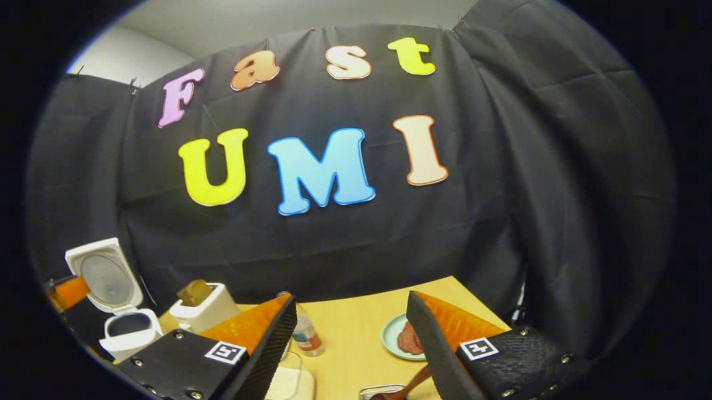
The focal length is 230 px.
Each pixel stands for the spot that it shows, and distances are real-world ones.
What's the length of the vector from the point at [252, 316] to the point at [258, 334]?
Estimated: 2.2 cm.
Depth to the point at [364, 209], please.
Around 75.7 cm.
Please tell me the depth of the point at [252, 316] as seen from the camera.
Estimated at 10.0 cm.
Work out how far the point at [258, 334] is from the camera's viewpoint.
I'd estimate 8.1 cm.
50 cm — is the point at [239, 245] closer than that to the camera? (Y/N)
N.
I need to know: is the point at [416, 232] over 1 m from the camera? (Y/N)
N.
